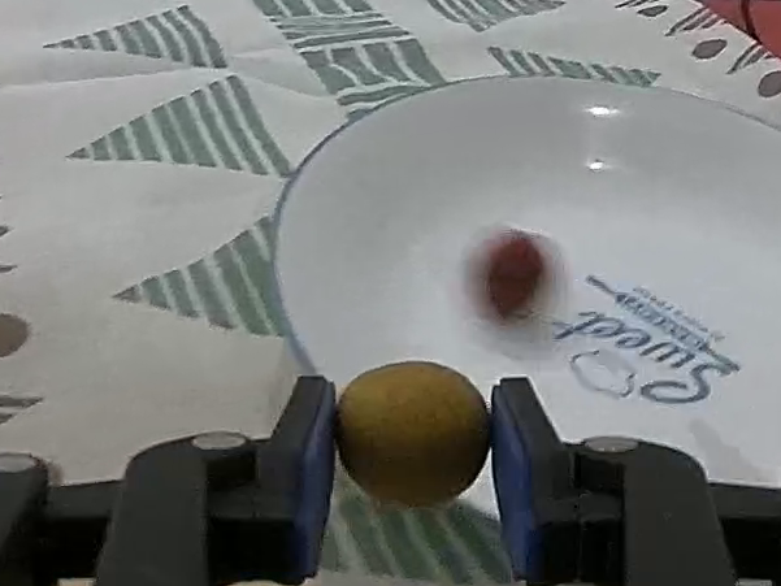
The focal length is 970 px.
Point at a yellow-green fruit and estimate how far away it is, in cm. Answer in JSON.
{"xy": [416, 438], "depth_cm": 13.1}
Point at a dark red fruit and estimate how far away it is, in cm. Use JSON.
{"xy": [510, 268], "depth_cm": 28.4}
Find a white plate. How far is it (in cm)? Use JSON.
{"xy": [749, 309], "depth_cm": 28.8}
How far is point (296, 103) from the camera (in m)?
0.366
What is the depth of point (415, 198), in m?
0.289
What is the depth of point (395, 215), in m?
0.282
